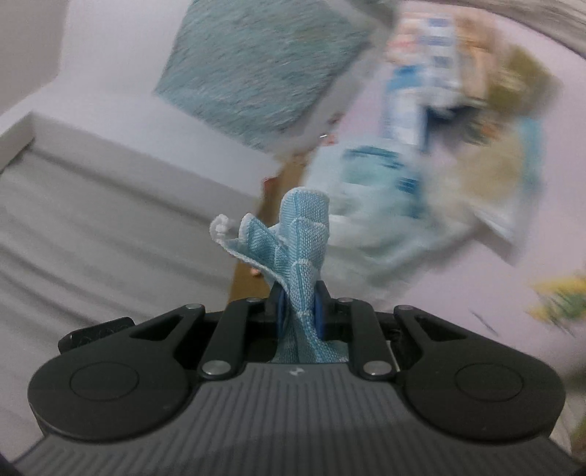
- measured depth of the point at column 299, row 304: 0.11 m
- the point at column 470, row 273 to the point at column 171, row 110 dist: 2.39 m
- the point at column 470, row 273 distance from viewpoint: 0.21 m
